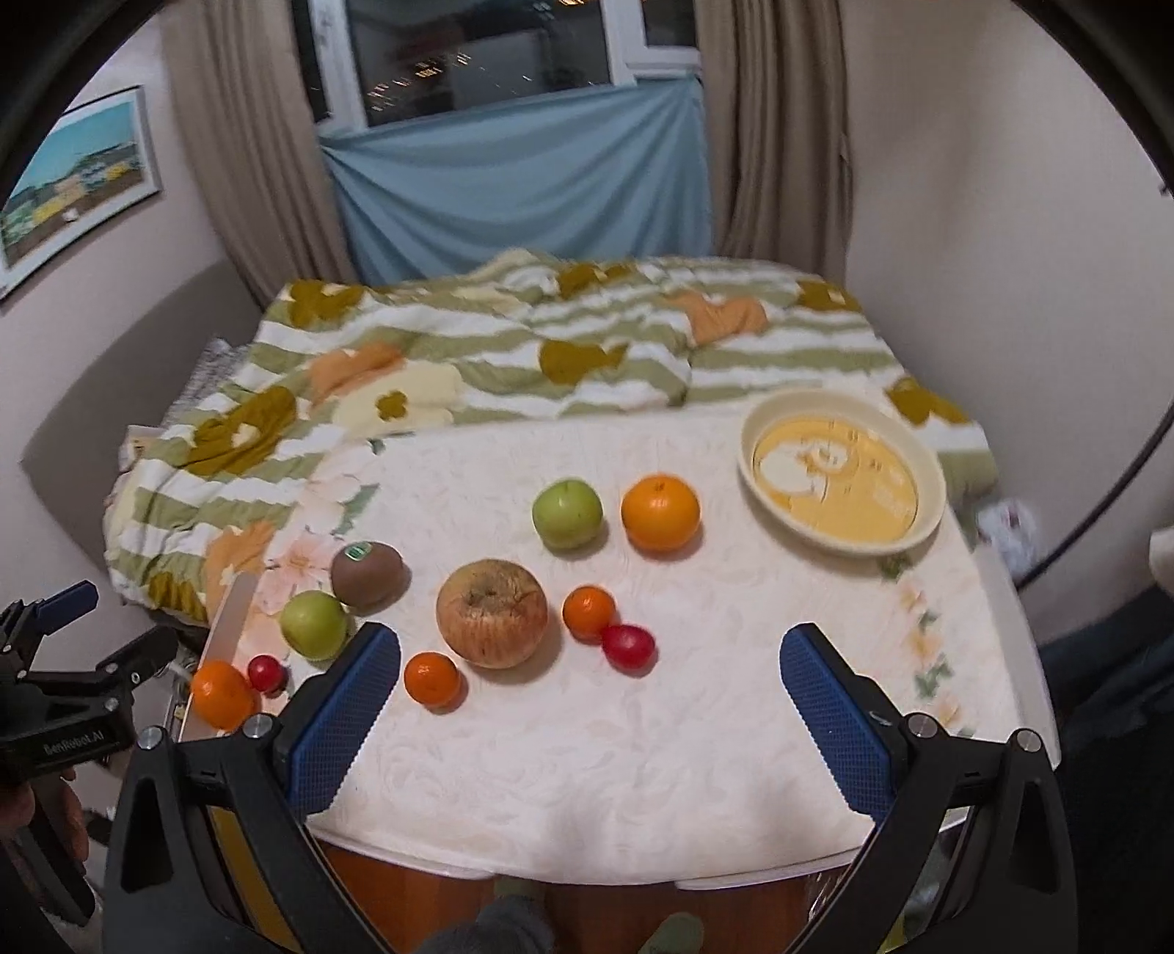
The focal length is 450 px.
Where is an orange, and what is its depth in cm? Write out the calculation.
Pixel: (660, 512)
Edges: (661, 473), (661, 556)
Size in pixels = 556 - 473 = 83 px
Real size ≈ 6.0 cm
Depth = focal length · real size / size in pixels = 450 · 6.0 / 83 = 32.5 cm
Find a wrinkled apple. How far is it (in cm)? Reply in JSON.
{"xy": [491, 613], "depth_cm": 25.3}
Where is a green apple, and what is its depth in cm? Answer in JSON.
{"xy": [313, 624], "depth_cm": 27.8}
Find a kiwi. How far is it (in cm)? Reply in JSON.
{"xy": [367, 574], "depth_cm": 31.3}
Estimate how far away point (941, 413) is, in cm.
51.3
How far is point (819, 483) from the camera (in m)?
0.354
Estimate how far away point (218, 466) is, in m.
0.761
